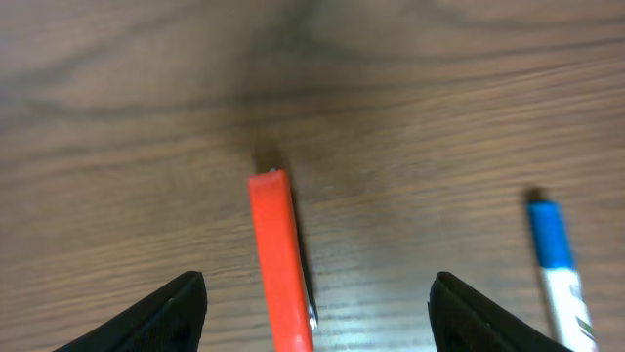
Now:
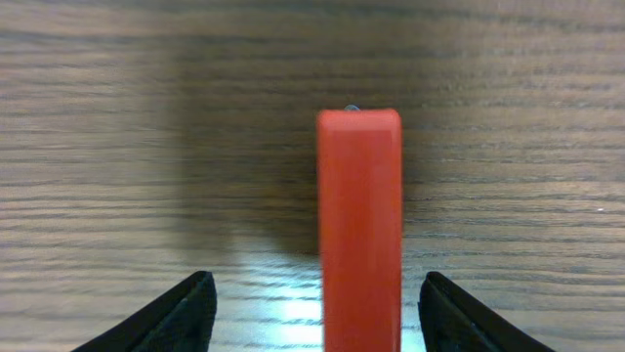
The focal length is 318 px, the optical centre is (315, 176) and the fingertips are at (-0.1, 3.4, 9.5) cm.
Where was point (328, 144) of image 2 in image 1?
[253, 193]
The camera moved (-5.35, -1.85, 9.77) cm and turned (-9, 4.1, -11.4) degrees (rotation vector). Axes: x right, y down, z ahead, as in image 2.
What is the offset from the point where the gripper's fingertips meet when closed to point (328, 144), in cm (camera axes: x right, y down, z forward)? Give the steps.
Match in image 1: (253, 193)
Lens distortion: small
With the camera's turn undone = (253, 193) rotated by (9, -4.1, 11.4) degrees = (231, 128)
Parallax in x = 231 - 328 = -97 px
Pixels from centre = 231 - 315 = -84 px
Depth = (focal length · move right - pixels from centre · move ahead) / parallax = (318 · (-5.35) - (-84) · 9.77) / (-97) = (-1701.3 - (-820.68)) / (-97) = -880.62 / (-97) = 9.1 cm
Right of the camera = (x - centre x) · depth / focal length = (328 - 315) · 9.1 / 318 = 0.4 cm
Down from the camera = (y - centre y) · depth / focal length = (144 - 176) · 9.1 / 318 = -0.9 cm
From the fingertips = (right, down, depth) - fingertips = (0.4, -0.9, 9.1) - (-0.1, 3.4, 9.5) = (0.5, -4.3, -0.4) cm
Would the fingertips close on that exact spot? no
